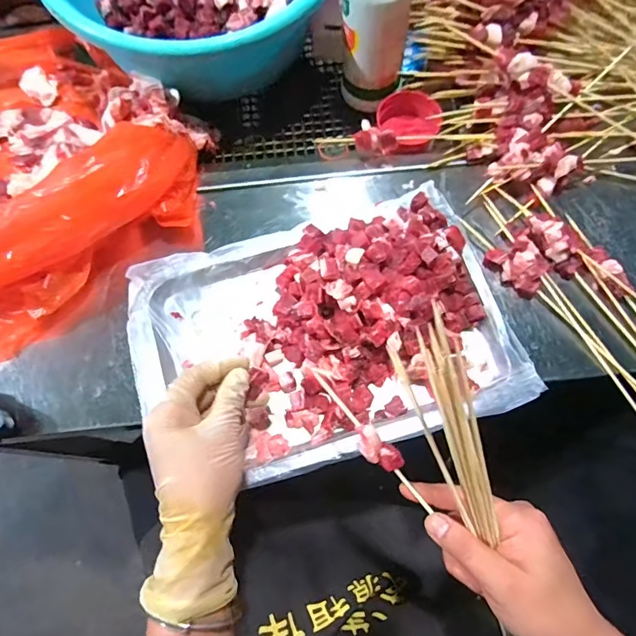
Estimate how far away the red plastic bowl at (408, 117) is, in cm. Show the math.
Opposite edges: (375, 120), (441, 120)
Physical span ≈ 6.8 cm
Span in pixels = 441 - 375 = 66 px
Focal length ≈ 450 px
Distance = focal length · physical span / span in pixels = 450 · 6.8 / 66 = 46.4 cm
